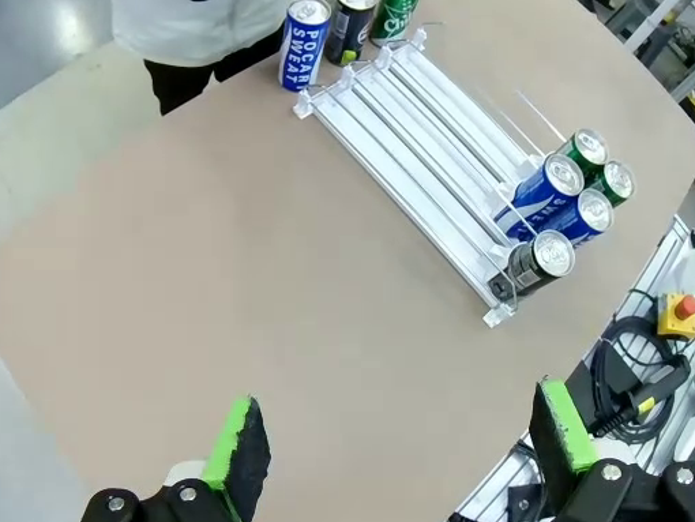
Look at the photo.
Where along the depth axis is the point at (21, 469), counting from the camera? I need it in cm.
111 cm
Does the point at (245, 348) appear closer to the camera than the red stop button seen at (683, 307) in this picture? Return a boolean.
true
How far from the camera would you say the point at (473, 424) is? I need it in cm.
54 cm
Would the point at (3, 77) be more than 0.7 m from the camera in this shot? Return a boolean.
true
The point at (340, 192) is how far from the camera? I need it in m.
0.61 m
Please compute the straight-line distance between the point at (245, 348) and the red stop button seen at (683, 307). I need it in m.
0.74 m
